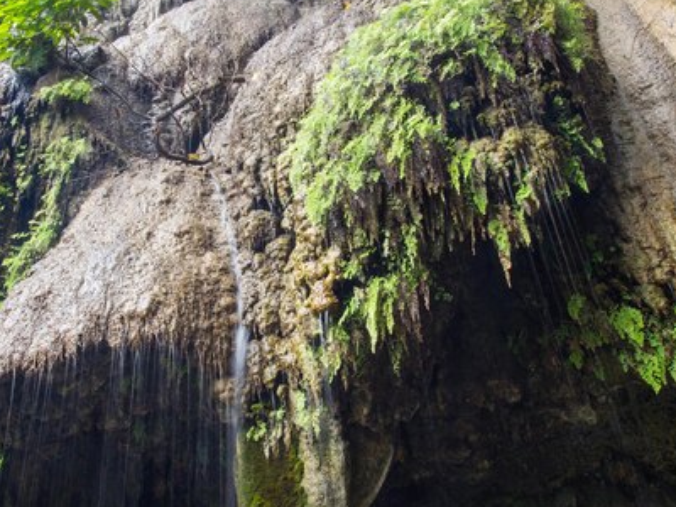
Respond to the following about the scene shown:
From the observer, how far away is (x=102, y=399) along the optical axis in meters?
4.66

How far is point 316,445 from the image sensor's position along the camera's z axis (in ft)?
14.3

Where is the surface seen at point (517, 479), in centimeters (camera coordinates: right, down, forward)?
(174, 220, 579)

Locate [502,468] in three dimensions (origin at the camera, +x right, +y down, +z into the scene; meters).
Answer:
(1.59, 2.10, 5.77)

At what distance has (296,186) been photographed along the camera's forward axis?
4.68 metres

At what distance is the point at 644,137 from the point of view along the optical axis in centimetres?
460

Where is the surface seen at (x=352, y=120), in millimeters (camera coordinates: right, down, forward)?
(106, -1070, 4397)

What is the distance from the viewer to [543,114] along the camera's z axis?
4031 mm

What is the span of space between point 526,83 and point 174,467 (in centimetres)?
467

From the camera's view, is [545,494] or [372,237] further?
[545,494]

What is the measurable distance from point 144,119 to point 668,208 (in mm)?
5644

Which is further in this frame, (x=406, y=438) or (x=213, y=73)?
(x=213, y=73)

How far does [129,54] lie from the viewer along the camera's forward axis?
7.37 m

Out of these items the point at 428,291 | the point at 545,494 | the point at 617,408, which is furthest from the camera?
the point at 545,494

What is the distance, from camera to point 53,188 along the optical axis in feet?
19.4

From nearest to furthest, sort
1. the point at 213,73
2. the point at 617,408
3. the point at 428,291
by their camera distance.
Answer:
the point at 428,291 → the point at 617,408 → the point at 213,73

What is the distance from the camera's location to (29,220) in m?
5.89

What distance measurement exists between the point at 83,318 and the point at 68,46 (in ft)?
13.4

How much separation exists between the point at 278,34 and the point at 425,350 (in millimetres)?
4770

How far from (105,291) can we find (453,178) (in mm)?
2994

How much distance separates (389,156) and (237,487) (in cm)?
285

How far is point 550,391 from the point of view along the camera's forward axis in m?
5.05

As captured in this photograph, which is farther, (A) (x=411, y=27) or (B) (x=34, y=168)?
(B) (x=34, y=168)
